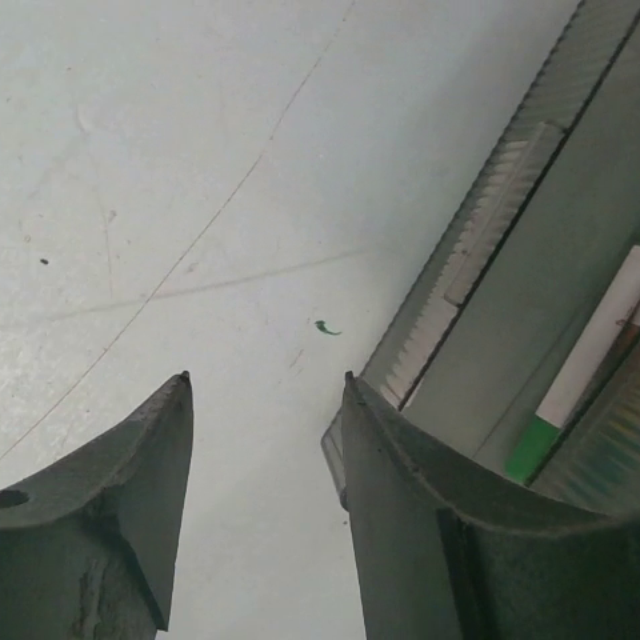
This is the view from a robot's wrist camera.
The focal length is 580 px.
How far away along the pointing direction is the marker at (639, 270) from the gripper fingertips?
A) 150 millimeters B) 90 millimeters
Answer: B
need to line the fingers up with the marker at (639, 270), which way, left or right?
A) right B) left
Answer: A
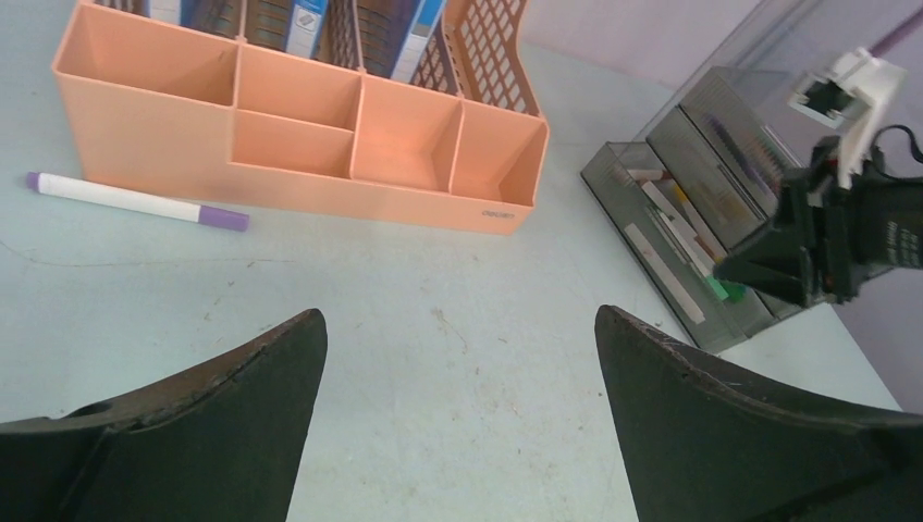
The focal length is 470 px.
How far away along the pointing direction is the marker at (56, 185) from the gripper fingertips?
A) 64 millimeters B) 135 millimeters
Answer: B
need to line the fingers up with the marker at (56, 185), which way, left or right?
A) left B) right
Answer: A
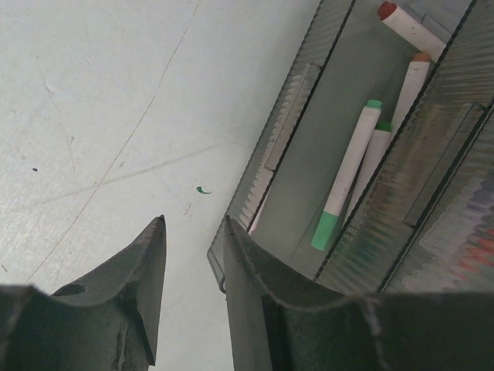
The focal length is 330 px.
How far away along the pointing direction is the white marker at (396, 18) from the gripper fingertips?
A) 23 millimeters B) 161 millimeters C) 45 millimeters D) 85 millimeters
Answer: B
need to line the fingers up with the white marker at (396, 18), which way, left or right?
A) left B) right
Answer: B
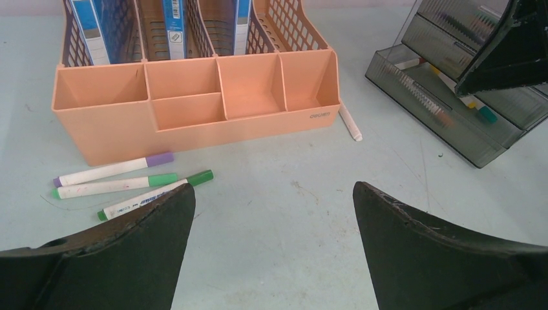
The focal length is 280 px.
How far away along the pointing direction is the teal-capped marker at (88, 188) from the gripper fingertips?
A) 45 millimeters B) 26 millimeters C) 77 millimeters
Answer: C
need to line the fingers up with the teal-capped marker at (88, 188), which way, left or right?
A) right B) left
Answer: B
